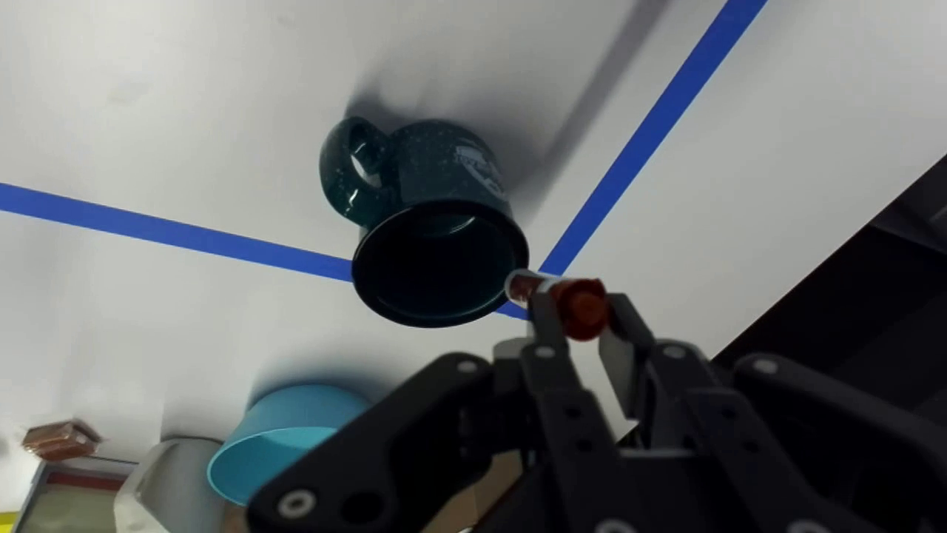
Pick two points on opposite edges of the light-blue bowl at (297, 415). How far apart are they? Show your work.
Physical size ≈ 14.5 cm
Opposite edges: (211, 485), (335, 386)
Apparent size = √((335 - 211)² + (485 - 386)²) = 159 px
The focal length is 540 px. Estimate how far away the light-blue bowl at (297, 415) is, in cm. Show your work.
Distance = focal length · physical size / apparent size = 540 · 14.5 / 159 = 49.2 cm
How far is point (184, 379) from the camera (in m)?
0.504
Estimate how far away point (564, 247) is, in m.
0.445
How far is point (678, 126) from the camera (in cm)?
37.8
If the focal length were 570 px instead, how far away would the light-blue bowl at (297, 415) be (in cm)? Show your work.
Distance = focal length · physical size / apparent size = 570 · 14.5 / 159 = 52.0 cm
